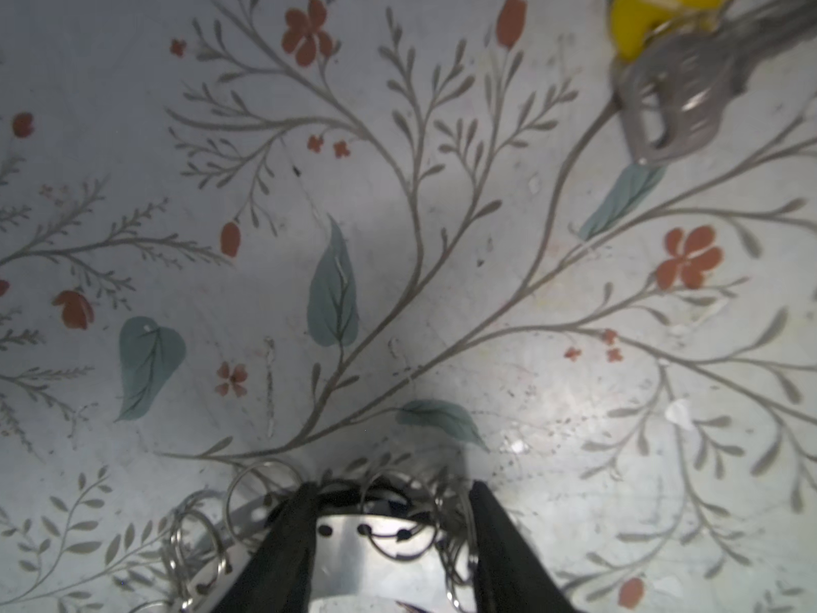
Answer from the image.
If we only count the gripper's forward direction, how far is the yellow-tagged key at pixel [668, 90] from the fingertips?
Still 2.6 cm.
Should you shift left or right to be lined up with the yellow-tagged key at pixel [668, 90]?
The yellow-tagged key at pixel [668, 90]? right.
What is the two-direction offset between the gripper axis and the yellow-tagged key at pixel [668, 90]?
Go 6.3 cm to the right and 9.4 cm up.
